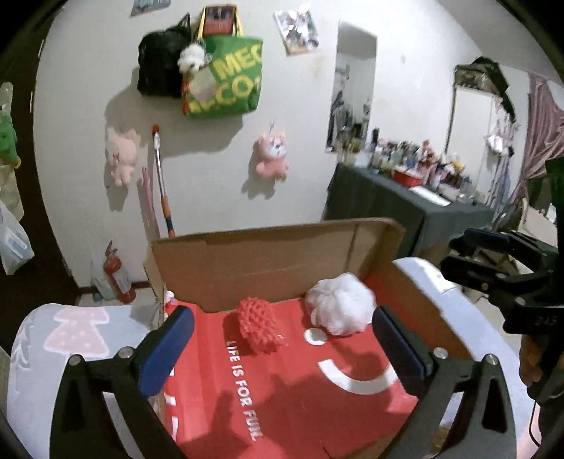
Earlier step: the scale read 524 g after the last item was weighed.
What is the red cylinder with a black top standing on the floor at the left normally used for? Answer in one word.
Firefighting
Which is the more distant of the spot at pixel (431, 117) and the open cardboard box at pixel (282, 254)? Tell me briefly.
The spot at pixel (431, 117) is deeper.
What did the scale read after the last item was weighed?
524 g
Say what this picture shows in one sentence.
A robot gripper's camera looks at an open box with a red and a white bundled item in it, in a room with bags and plush toys hanging on the wall.
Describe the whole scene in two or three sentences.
An open cardboard box with a red bottom sits in a cluttered room, holding a reddish bundled item and a white bundled item. Behind it is a pale wall with hanging bags and two pink plush toys, and a dark-covered table crowded with small items stands to the right. Black gripper parts show at the bottom and right edges of the view.
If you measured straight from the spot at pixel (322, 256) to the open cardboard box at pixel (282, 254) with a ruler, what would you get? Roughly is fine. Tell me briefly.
My estimate is 7 centimetres.
